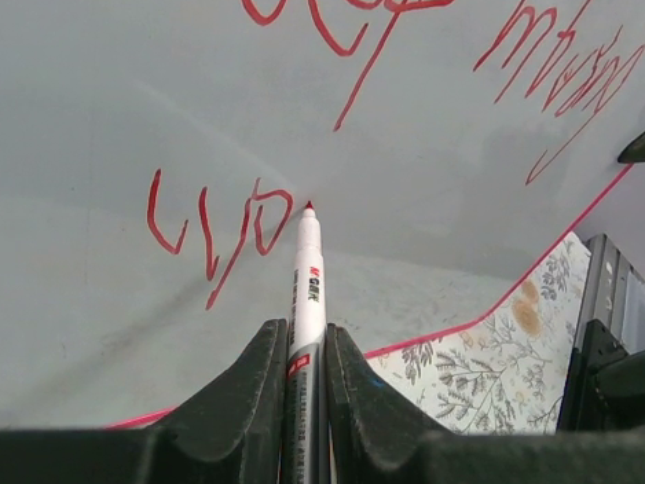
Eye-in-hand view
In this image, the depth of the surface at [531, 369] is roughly 47.4cm.
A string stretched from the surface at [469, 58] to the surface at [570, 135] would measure 11.9cm.
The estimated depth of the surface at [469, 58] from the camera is 18.9cm.
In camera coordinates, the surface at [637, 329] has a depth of 66.0cm.
